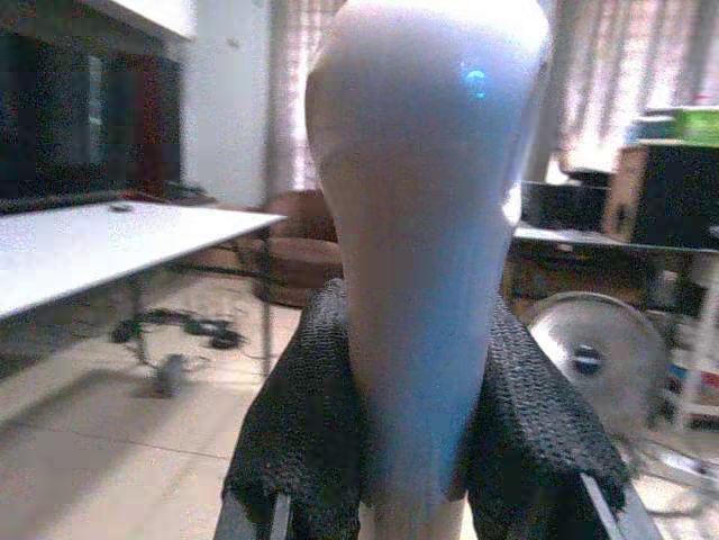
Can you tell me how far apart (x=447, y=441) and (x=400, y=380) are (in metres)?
0.011

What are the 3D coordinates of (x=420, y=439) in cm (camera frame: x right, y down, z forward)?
(0.8, 2.2, 6.1)

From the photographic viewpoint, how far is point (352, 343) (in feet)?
0.216

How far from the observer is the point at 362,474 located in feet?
0.212

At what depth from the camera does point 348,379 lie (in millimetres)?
66

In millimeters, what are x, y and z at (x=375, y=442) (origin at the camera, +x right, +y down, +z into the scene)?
(2, 24, 64)

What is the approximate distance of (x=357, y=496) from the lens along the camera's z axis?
0.061m

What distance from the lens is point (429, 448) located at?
0.202 ft

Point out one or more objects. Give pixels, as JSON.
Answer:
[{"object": "pale broom handle", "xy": [427, 201]}]

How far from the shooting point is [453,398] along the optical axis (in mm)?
59

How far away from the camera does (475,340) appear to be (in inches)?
2.25

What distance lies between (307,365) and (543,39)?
6.0 cm

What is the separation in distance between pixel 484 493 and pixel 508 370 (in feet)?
0.055

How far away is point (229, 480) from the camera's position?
6.3 cm

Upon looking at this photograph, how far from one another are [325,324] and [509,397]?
29 mm
